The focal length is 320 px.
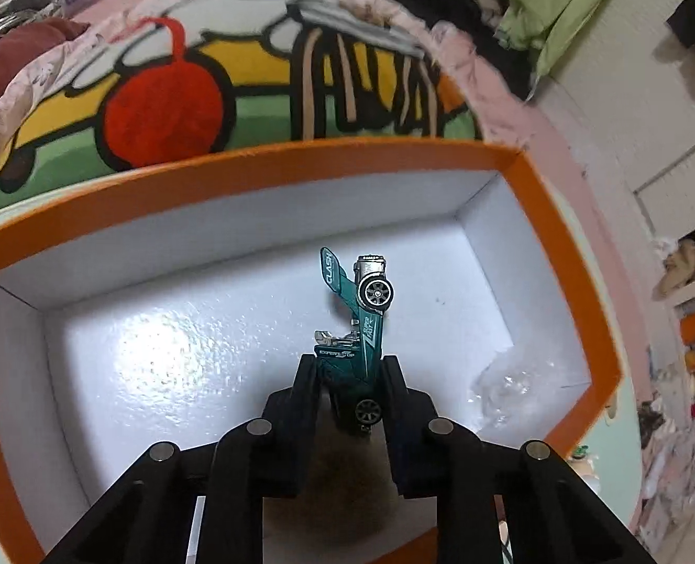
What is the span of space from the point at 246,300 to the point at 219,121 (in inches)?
3.99

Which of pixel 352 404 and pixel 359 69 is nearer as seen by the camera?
pixel 352 404

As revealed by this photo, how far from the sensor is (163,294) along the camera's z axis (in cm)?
12.4

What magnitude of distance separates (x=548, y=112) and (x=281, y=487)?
3.756ft

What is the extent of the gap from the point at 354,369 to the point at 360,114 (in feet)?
0.504

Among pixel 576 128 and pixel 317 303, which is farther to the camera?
pixel 576 128

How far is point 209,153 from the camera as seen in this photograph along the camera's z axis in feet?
0.515

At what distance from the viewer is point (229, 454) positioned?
0.212ft

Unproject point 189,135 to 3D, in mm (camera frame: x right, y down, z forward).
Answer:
(-86, -80, 148)

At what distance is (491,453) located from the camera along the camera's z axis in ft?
0.223

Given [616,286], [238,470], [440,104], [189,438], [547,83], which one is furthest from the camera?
[547,83]

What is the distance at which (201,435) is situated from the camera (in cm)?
10.9

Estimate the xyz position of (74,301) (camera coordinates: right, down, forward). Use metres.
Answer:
(-0.124, 0.008, 0.108)

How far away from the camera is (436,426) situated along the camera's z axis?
7.6cm

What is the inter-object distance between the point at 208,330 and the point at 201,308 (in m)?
0.010

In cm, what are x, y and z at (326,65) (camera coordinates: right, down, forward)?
(-1.2, -13.1, 16.3)

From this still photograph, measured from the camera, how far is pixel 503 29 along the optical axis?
28.56 inches

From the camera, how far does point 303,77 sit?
0.524ft

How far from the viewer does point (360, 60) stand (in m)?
0.172

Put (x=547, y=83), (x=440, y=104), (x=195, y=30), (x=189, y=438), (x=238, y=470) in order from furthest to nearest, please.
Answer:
(x=547, y=83)
(x=440, y=104)
(x=195, y=30)
(x=189, y=438)
(x=238, y=470)

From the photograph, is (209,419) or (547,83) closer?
(209,419)

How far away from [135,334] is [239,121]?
0.402 feet

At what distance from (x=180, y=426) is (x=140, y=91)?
0.564 feet
